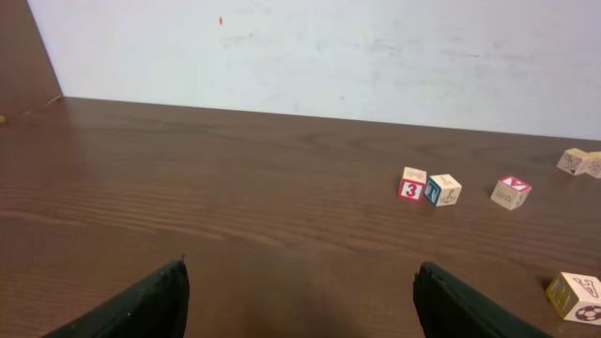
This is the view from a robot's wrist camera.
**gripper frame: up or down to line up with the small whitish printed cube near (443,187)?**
down

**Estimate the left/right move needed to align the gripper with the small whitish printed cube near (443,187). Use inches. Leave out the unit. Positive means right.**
6.8

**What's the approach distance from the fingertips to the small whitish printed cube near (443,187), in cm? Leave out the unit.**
25.4

